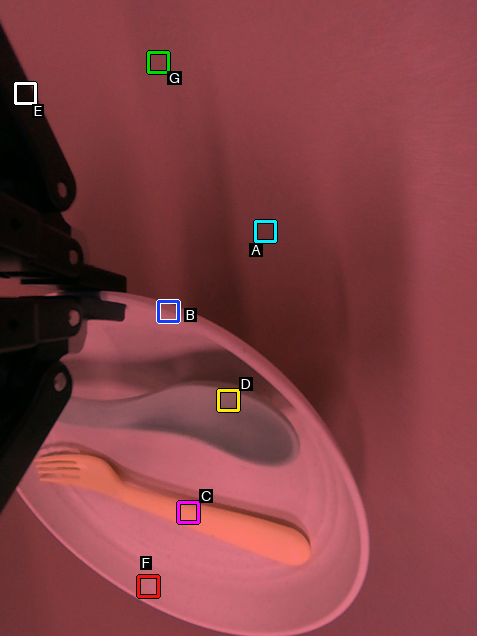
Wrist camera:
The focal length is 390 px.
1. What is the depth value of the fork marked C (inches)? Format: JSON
{"answer_in": 7.5}
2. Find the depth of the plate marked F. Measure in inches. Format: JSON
{"answer_in": 8.2}
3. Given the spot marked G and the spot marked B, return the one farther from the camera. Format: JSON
{"answer": "spot marked G"}
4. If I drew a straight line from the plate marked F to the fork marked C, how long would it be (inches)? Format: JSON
{"answer_in": 2.3}
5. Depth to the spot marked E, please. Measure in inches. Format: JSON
{"answer_in": 3.8}
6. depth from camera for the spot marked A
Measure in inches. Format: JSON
{"answer_in": 8.6}
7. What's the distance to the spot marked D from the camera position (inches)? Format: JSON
{"answer_in": 6.0}
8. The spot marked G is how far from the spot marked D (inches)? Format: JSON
{"answer_in": 7.9}
